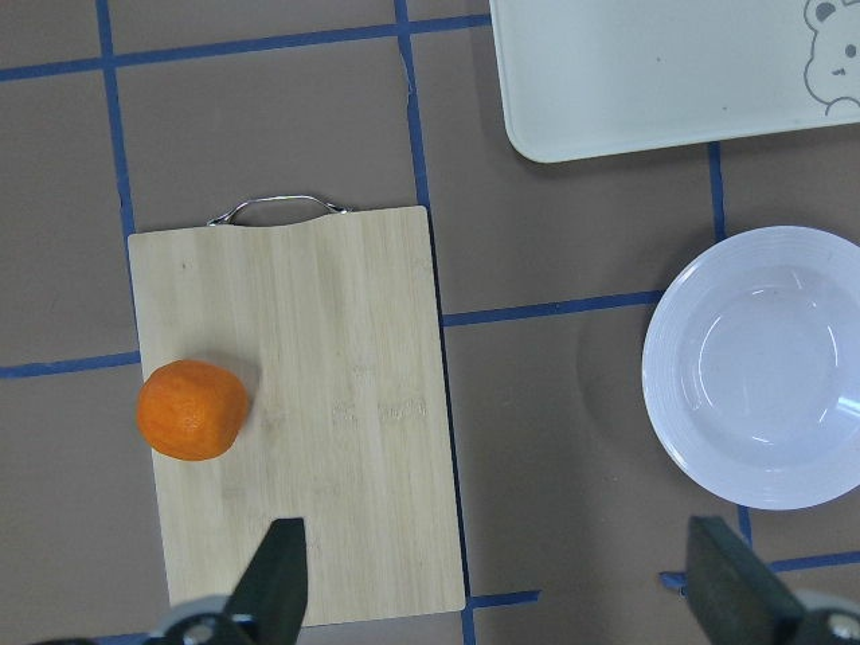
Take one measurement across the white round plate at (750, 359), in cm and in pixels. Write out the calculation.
Physical size ≈ 21.4 cm
Edges: (751, 231), (751, 505)
Size in pixels = 505 - 231 = 274 px
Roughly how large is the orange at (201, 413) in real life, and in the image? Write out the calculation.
Physical size ≈ 7.6 cm
Edges: (139, 393), (241, 427)
Size in pixels = √((241 - 139)² + (427 - 393)²) = 108 px
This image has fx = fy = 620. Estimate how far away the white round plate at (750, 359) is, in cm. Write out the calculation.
Distance = focal length · physical size / size in pixels = 620 · 21.4 / 274 = 48.4 cm
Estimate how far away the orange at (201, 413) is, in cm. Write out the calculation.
Distance = focal length · physical size / size in pixels = 620 · 7.6 / 108 = 43.6 cm
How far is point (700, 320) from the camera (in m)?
0.49
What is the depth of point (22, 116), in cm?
50.7
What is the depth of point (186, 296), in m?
0.51
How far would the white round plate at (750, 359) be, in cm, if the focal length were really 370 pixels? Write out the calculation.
Distance = focal length · physical size / size in pixels = 370 · 21.4 / 274 = 28.9 cm
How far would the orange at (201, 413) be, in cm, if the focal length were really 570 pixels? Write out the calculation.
Distance = focal length · physical size / size in pixels = 570 · 7.6 / 108 = 40.1 cm
